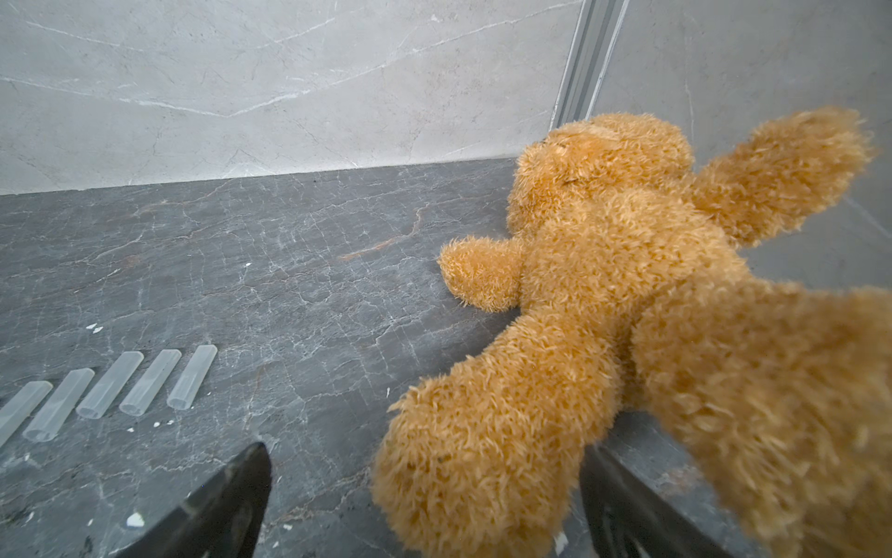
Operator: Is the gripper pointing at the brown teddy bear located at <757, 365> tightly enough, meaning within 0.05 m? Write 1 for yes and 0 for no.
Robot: 0
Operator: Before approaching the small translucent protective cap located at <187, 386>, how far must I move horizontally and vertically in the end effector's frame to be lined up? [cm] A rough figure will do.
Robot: left: 15 cm, down: 5 cm
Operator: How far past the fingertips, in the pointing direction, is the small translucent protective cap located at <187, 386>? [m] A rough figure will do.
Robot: 0.08 m
